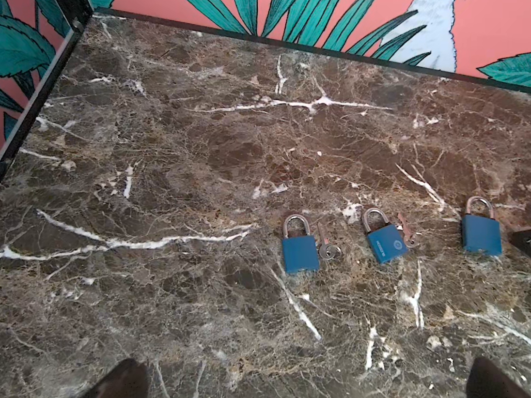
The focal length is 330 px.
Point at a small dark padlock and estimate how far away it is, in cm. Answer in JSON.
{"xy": [481, 229], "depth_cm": 39.9}
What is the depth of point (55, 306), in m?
0.32
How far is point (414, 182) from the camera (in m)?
0.43
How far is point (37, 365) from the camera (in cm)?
29.6
